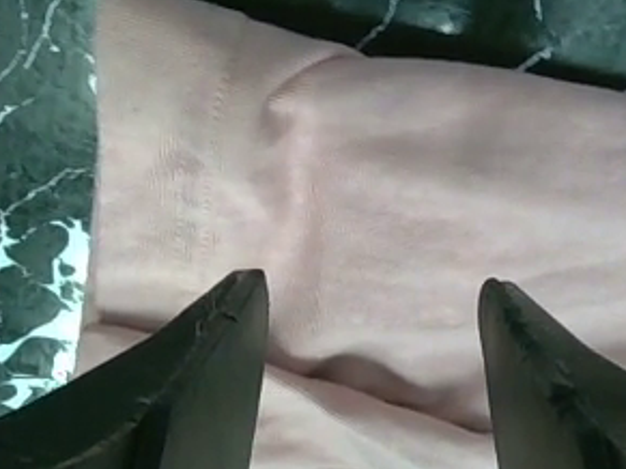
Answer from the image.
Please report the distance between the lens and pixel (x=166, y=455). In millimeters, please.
86

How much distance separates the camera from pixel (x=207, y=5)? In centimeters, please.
16.3

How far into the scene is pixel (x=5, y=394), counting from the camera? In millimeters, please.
246

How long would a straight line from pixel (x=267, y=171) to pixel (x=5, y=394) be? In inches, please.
4.7

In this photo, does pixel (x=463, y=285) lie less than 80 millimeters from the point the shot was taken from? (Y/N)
N

